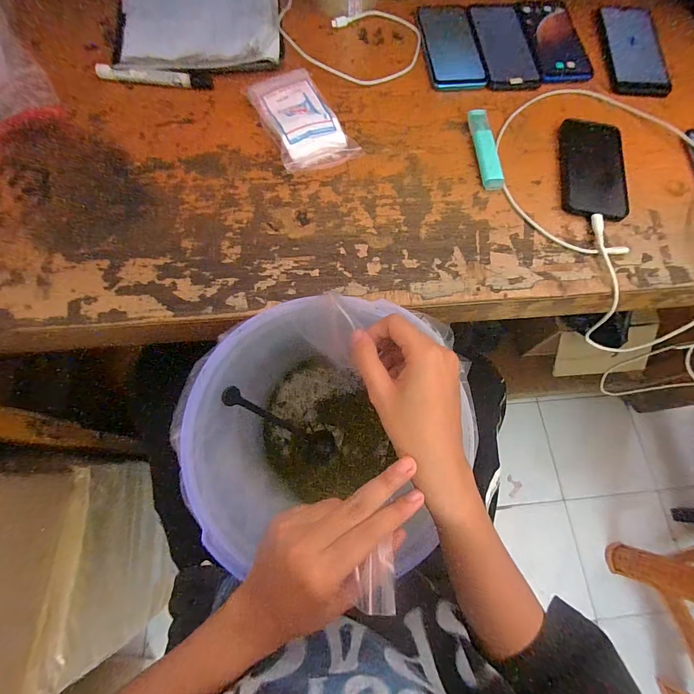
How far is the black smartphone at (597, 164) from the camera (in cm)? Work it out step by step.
Opposite edges: (583, 120), (589, 218)
True size parallel to the image plane ≈ 12.0 cm
Apparent size = √((589 - 583)² + (218 - 120)²) = 98 px
Focal length ≈ 350 px
Depth = focal length · true size / apparent size = 350 · 12.0 / 98 = 42.9 cm
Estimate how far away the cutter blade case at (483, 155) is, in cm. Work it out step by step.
Opposite edges: (476, 110), (495, 190)
True size parallel to the image plane ≈ 10.2 cm
Apparent size = √((495 - 476)² + (190 - 110)²) = 82 px
Depth = focal length · true size / apparent size = 350 · 10.2 / 82 = 43.5 cm
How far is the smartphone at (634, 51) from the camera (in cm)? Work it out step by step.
Opposite edges: (622, 7), (643, 96)
True size parallel to the image plane ≈ 13.1 cm
Apparent size = √((643 - 622)² + (96 - 7)²) = 91 px
Depth = focal length · true size / apparent size = 350 · 13.1 / 91 = 50.4 cm
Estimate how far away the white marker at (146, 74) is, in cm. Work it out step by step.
Opposite edges: (95, 72), (212, 81)
True size parallel to the image plane ≈ 15.2 cm
Apparent size = √((212 - 95)² + (81 - 72)²) = 117 px
Depth = focal length · true size / apparent size = 350 · 15.2 / 117 = 45.5 cm
